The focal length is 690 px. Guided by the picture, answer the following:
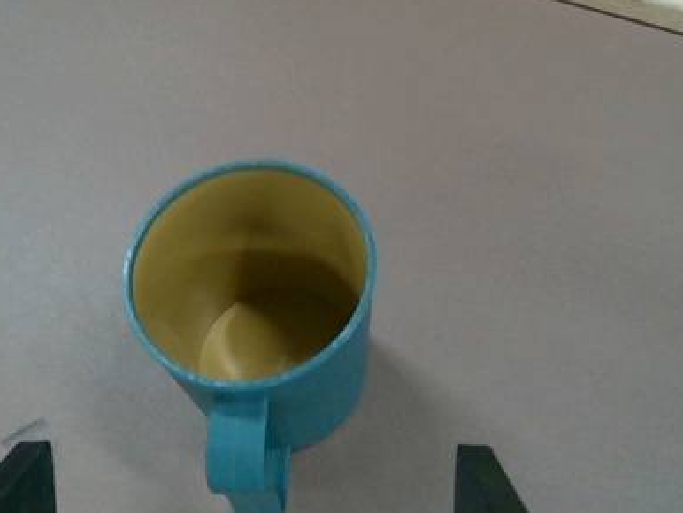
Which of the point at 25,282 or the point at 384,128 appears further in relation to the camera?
the point at 384,128

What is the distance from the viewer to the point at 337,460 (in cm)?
28.6

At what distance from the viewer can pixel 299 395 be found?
0.728 ft

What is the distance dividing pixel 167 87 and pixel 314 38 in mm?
93

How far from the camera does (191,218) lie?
25.0cm

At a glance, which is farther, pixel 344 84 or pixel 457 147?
pixel 344 84

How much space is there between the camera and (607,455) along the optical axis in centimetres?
28.4

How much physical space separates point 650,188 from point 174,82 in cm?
26.4

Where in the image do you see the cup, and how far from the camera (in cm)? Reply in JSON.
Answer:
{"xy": [252, 306], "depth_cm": 32.0}

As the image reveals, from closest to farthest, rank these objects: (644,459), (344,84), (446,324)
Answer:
(644,459) → (446,324) → (344,84)

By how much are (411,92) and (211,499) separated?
236mm

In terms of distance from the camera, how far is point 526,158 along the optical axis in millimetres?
358

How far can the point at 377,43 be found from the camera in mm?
404

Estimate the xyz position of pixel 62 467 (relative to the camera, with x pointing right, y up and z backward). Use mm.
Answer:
(-118, -90, -287)

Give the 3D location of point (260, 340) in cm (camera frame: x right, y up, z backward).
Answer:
(-3.7, -3.8, -31.1)

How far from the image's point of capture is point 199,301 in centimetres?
29.1

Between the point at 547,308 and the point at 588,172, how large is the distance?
0.081 meters

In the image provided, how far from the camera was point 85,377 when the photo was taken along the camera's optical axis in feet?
1.004
